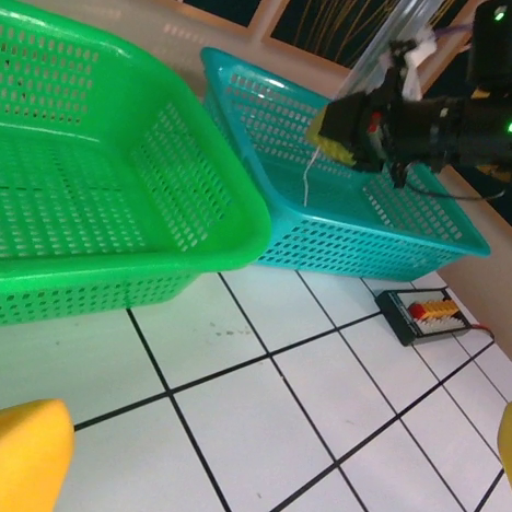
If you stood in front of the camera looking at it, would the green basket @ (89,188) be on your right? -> yes
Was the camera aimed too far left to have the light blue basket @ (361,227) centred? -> yes
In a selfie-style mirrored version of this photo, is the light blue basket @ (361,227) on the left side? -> yes
